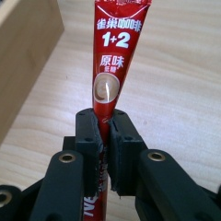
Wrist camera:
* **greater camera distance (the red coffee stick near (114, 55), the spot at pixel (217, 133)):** spot at pixel (217, 133)
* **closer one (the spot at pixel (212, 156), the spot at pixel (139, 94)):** spot at pixel (212, 156)
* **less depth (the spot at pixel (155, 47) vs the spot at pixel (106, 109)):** spot at pixel (106, 109)
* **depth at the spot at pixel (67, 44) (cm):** 22.5
